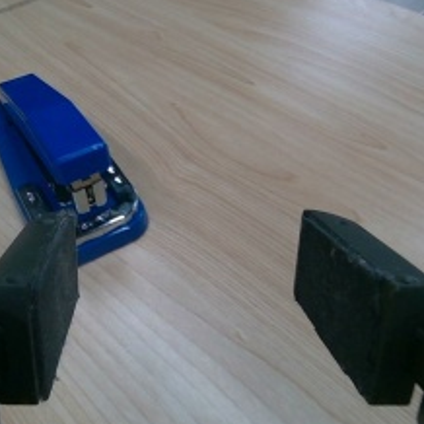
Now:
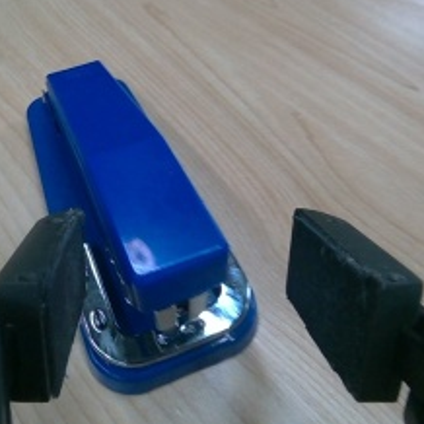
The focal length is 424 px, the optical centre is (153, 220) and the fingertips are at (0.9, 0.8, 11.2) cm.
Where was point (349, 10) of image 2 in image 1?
[210, 38]
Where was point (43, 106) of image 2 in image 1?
out of view
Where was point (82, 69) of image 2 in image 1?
[22, 79]
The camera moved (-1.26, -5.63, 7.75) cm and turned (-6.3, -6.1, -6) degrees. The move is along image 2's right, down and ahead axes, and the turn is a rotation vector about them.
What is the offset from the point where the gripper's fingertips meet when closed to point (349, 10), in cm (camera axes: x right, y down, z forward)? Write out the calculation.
Match in image 1: (210, 38)
Lens distortion: small
With the camera's turn undone = (210, 38) rotated by (6.3, 6.1, 6) degrees = (284, -15)
Shift in x = 284 - 349 = -65 px
Pixels from centre = 284 - 153 = 131 px
Depth = (focal length * move right - pixels from centre * move ahead) / shift = (424 * (-1.26) - 131 * 7.75) / (-65) = (-534.24 - 1015.25) / (-65) = -1549.49 / (-65) = 23.8 cm
Right of the camera = (x - centre x) * depth / focal length = (349 - 153) * 23.8 / 424 = 11.0 cm
Down from the camera = (y - centre y) * depth / focal length = (10 - 220) * 23.8 / 424 = -11.8 cm
From the fingertips = (right, down, depth) - fingertips = (11.0, -11.8, 23.8) - (0.9, 0.8, 11.2) = (10.1, -12.6, 12.6) cm
Would the fingertips close on that exact spot? no
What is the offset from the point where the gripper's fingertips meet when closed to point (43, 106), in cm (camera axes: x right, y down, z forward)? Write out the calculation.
Match in image 1: out of view, so can't triangulate
Depth by eye ≈ 18.7 cm
Right of the camera = (x - centre x) * depth / focal length = (43 - 153) * 18.7 / 424 = -4.9 cm
Down from the camera = (y - centre y) * depth / focal length = (106 - 220) * 18.7 / 424 = -5.0 cm
From the fingertips = (right, down, depth) - fingertips = (-4.9, -5.0, 18.7) - (0.9, 0.8, 11.2) = (-5.8, -5.8, 7.5) cm
Would the fingertips close on that exact spot? no
